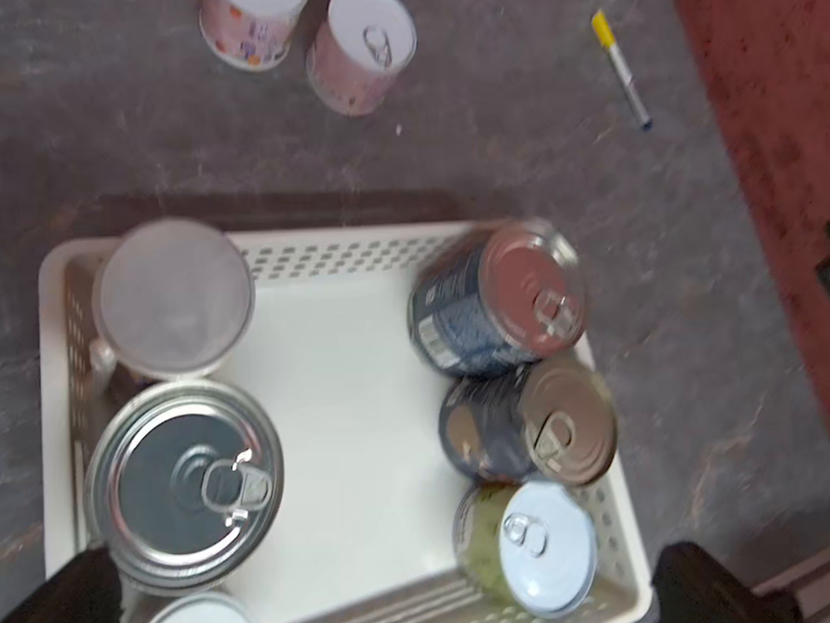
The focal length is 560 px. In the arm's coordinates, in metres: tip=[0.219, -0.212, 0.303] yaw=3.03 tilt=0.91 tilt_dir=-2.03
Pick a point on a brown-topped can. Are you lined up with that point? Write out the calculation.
Brown-topped can: at (569, 421)
Going straight down, the gripper lands at: (222, 519)
Gap right in the image ≈ 0.206 m
Gap up in the image ≈ 0.048 m
Image right, in the arm's axes = (cos(yaw), sin(yaw)) = (cos(3.03), sin(3.03)) = (-0.994, 0.111)
Image up, in the arm's axes = (-sin(yaw), cos(yaw)) = (-0.111, -0.994)
Move = gap right × image right + gap up × image up = 0.206 × (-0.994, 0.111) + 0.048 × (-0.111, -0.994) = (-0.210, -0.025) m
New position = tip + move = (0.219, -0.212) + (-0.210, -0.025) = (0.009, -0.237) m
Length of the move = √((-0.210)² + (-0.025)²) = 0.211 m
Lined up (within 0.02 m)? 0.211 ≥ 0.02, so no
